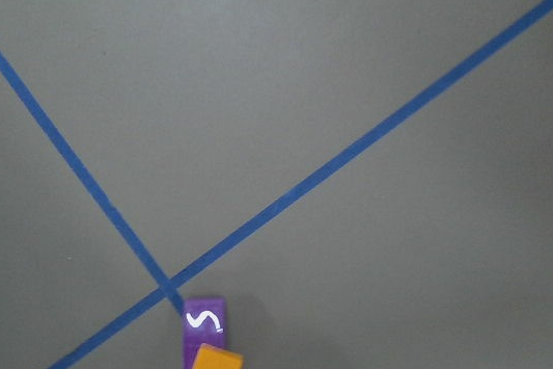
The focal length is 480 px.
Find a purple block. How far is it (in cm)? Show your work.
Location: (203, 316)
Edge pixels: (183, 341), (224, 341)
Size in pixels = 224 − 183 = 41 px
Actual size ≈ 3.1 cm
Distance from the camera = focal length × actual size ÷ size in pixels = 480 × 3.1 ÷ 41 = 36.3 cm
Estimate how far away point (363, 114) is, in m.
0.38
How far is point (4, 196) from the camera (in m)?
0.40
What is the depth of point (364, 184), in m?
0.38
